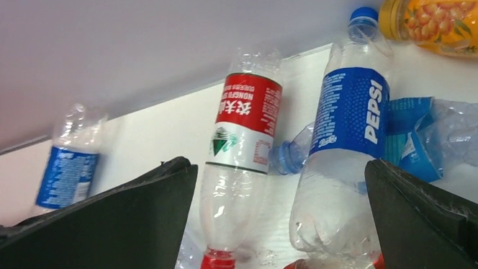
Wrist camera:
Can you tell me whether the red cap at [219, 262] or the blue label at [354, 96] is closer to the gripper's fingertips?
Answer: blue label
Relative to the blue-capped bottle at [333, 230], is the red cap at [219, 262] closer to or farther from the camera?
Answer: farther
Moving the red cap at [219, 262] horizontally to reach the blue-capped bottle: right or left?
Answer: right
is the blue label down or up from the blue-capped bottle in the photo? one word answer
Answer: up
